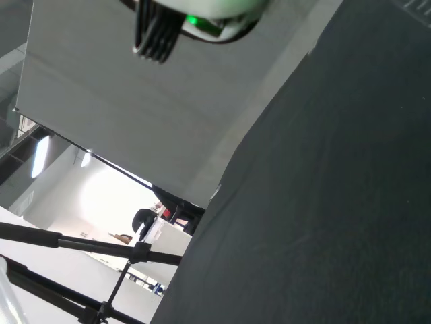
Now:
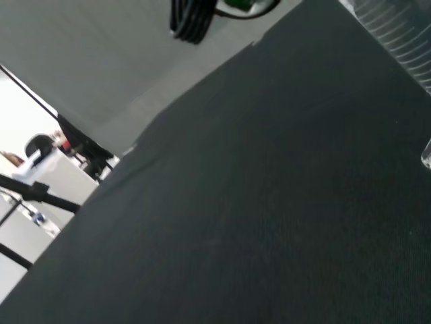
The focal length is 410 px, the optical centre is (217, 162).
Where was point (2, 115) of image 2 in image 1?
[107, 200]
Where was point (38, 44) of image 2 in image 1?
[120, 126]
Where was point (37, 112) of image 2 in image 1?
[135, 190]
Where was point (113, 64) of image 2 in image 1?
[187, 124]
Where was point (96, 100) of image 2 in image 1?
[180, 161]
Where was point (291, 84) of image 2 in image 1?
[351, 66]
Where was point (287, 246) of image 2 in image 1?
[381, 211]
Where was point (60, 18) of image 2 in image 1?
[132, 97]
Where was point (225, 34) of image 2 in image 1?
[283, 62]
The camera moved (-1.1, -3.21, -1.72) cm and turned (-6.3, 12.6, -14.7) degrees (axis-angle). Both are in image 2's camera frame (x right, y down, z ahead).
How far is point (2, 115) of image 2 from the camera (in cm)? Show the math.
Match in image 1: (107, 200)
Lens distortion: small
Corrected for the turn = (107, 200) rotated by (6.3, -12.6, 14.7) degrees = (3, 112)
Parallax in y = 112 - 115 = -3 px, too small to triangulate
Depth ≈ 655.7 cm
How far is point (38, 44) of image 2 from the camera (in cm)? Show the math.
Match in image 1: (120, 126)
Lens distortion: small
Corrected for the turn = (120, 126) rotated by (6.3, -12.6, 14.7) degrees = (36, 37)
Parallax in y = 37 - 44 = -7 px, too small to triangulate
Depth ≈ 197.9 cm
